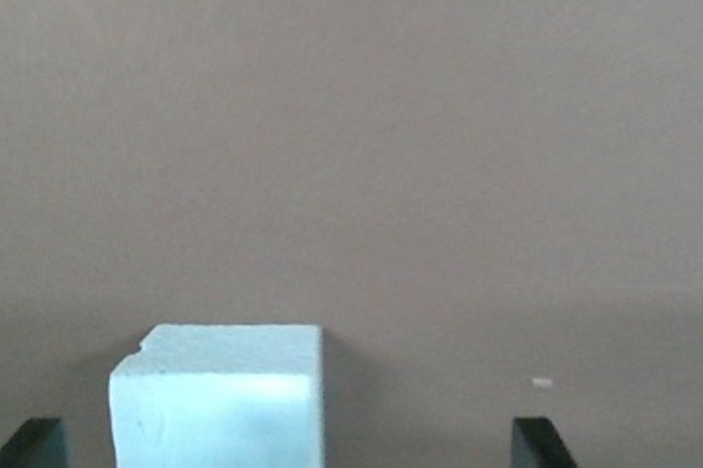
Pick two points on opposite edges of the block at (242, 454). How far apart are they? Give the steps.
Physical size ≈ 6.1 cm
Edge pixels: (116, 454), (322, 454)
Apparent size = 322 - 116 = 206 px
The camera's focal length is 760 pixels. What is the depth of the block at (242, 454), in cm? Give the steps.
Distance from the camera = focal length × physical size / apparent size = 760 × 6.1 / 206 = 22.5 cm
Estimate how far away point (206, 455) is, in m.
0.223
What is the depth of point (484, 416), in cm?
27.9
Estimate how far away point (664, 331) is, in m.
0.277
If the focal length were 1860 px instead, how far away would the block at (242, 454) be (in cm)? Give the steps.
Distance from the camera = focal length × physical size / apparent size = 1860 × 6.1 / 206 = 55.1 cm
